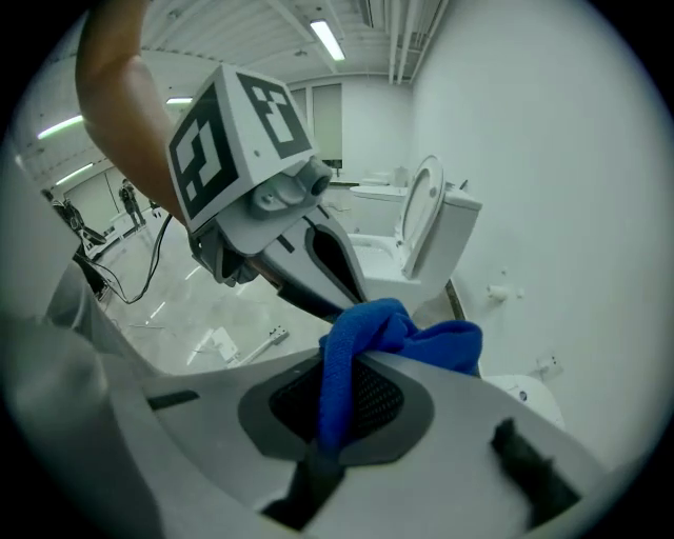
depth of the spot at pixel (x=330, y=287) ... 11.8 centimetres
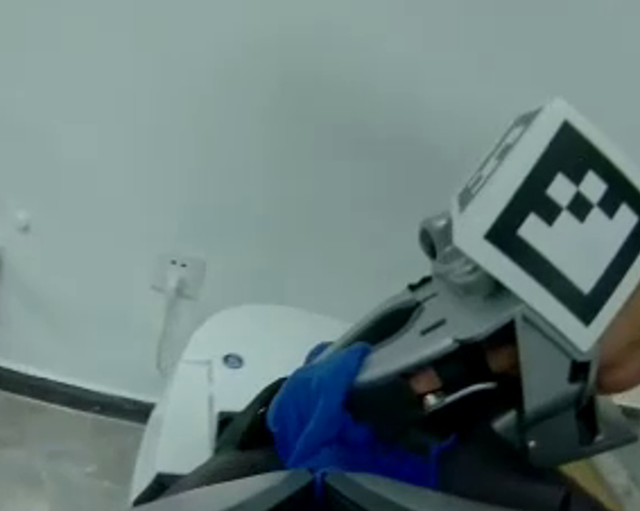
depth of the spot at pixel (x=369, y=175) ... 56.5 centimetres
